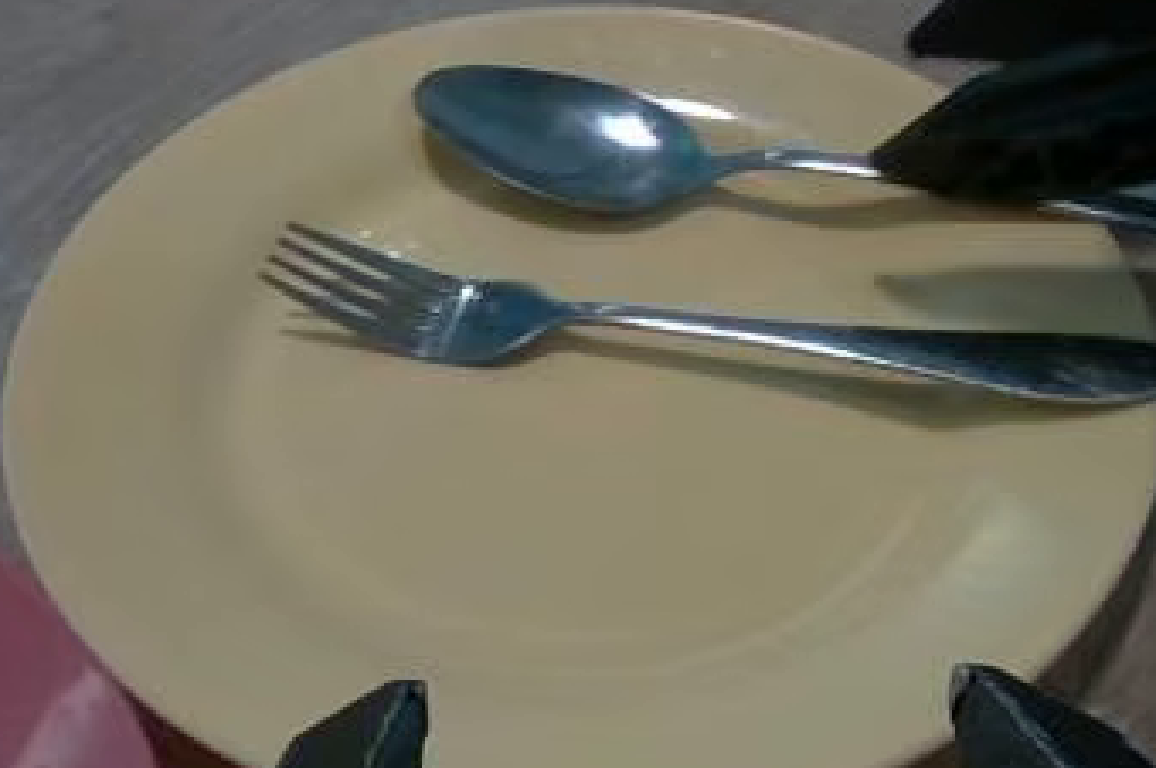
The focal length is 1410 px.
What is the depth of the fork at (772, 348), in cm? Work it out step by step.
True size ≈ 18.1 cm
Edges: (262, 278), (1145, 400)
Apparent size = √((1145 - 262)² + (400 - 278)²) = 891 px
Depth = focal length × true size / apparent size = 1410 × 18.1 / 891 = 28.6 cm
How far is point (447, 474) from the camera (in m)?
0.274
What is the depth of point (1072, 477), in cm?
25.3
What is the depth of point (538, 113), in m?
0.317
